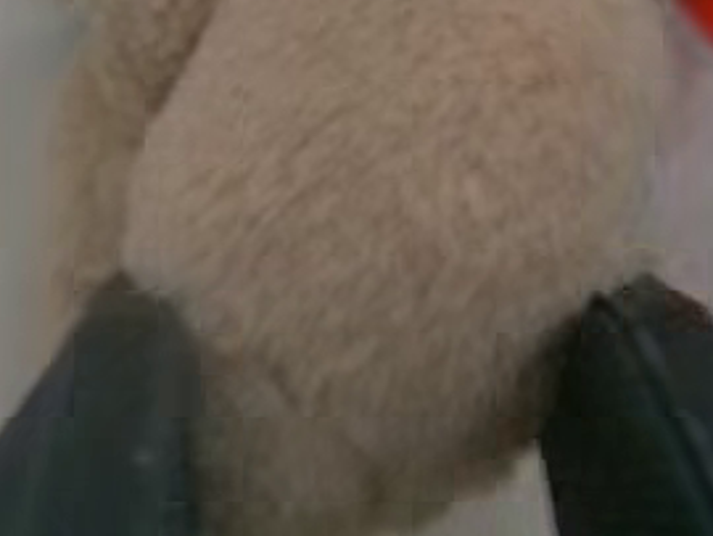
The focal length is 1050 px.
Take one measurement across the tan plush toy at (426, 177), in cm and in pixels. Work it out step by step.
Physical size ~ 5.8 cm
Edge pixels: (57, 154), (648, 191)
Size in pixels = sqrt((648 - 57)**2 + (191 - 154)**2) = 592 px
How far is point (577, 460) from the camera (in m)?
0.081
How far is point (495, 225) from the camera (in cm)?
8.1
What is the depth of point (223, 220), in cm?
8.4
